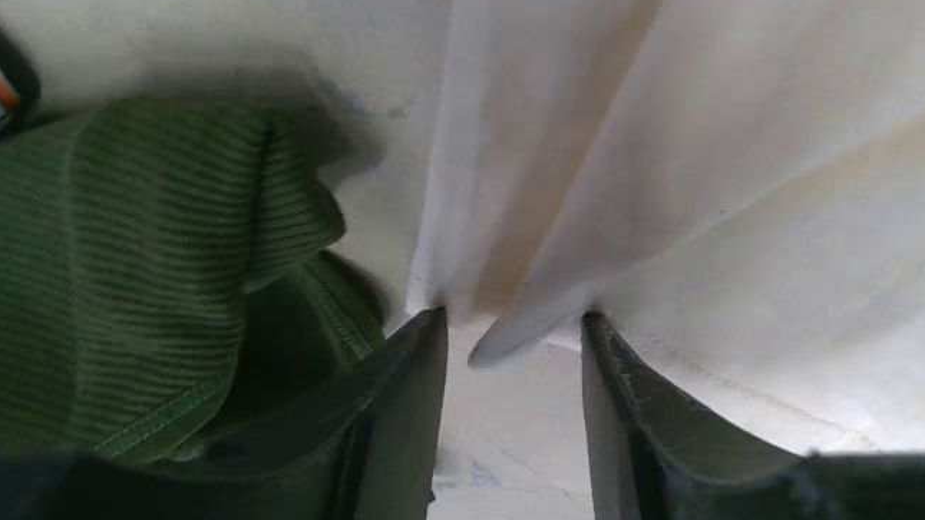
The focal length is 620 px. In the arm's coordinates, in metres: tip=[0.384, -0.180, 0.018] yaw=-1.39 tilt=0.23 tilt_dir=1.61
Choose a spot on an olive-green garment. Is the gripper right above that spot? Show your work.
Olive-green garment: pixel (132, 227)
Going straight down, the gripper lands at: (518, 304)
Error right in the image ≈ -0.057 m
Error up in the image ≈ 0.047 m
Image right, in the arm's axes = (cos(yaw), sin(yaw)) = (cos(-1.39), sin(-1.39)) = (0.180, -0.984)
Image up, in the arm's axes = (-sin(yaw), cos(yaw)) = (0.984, 0.180)
Move = error right * image right + error up * image up = -0.057 * (0.180, -0.984) + 0.047 * (0.984, 0.180) = (0.036, 0.065) m
New position = tip + move = (0.384, -0.180) + (0.036, 0.065) = (0.420, -0.115) m
Length of the move = sqrt(0.036^2 + 0.065^2) = 0.074 m
Lined up (within 0.02 m)? 0.074 >= 0.02, so no
